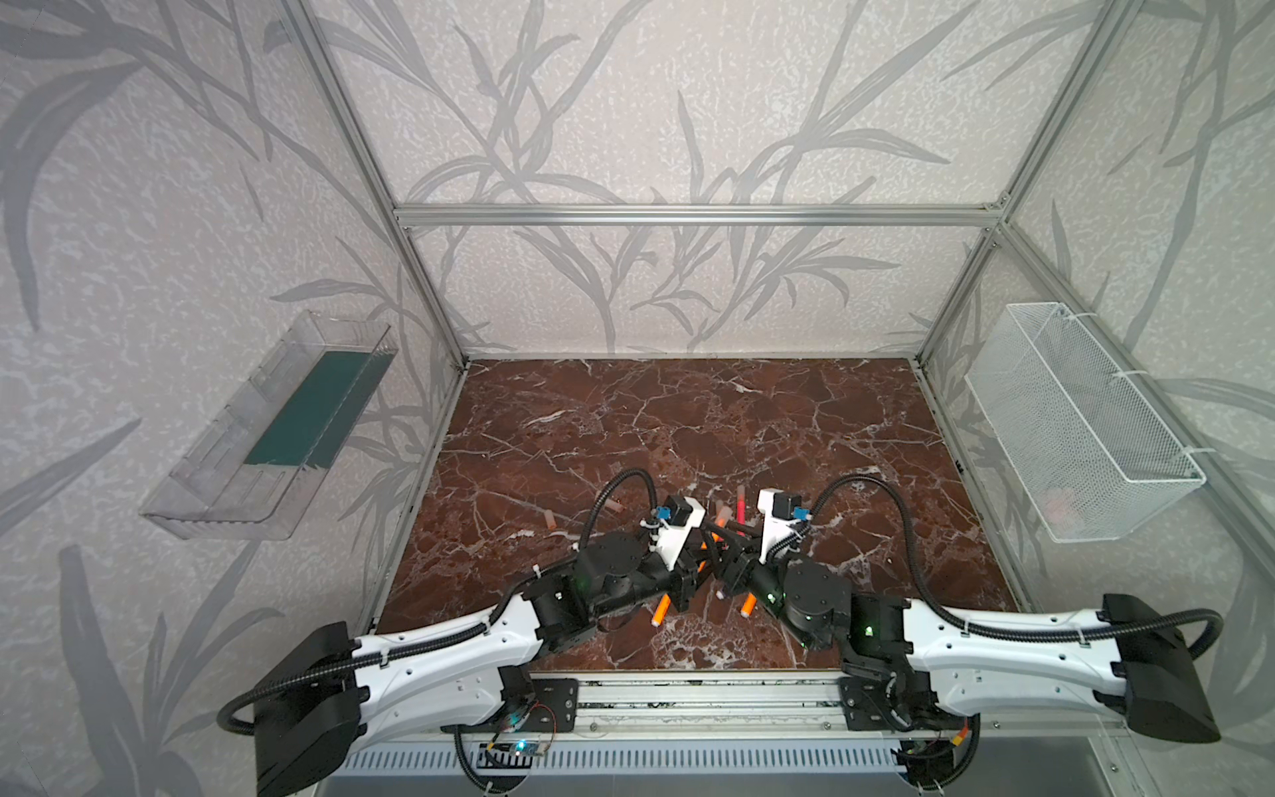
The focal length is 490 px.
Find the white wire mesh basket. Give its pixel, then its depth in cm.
(1080, 468), 78.5 cm
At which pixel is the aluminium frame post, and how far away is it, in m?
(344, 103), 0.800 m
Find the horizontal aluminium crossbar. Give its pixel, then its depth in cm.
(400, 214), 95.4 cm
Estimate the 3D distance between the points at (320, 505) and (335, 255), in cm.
42.0
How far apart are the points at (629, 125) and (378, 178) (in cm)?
47.0
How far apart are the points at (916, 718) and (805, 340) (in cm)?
83.9
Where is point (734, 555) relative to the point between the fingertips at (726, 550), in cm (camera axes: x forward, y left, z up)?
-8.3, -0.2, 2.0
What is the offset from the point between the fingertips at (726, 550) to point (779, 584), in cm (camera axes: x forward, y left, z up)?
-10.8, -5.4, -0.7
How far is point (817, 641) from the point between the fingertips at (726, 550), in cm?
18.2
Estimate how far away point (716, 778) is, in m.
0.70
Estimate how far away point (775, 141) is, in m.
0.89
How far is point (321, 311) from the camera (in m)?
0.80
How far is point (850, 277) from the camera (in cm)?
111.5
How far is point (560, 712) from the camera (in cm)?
74.1
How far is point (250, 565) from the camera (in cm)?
66.9
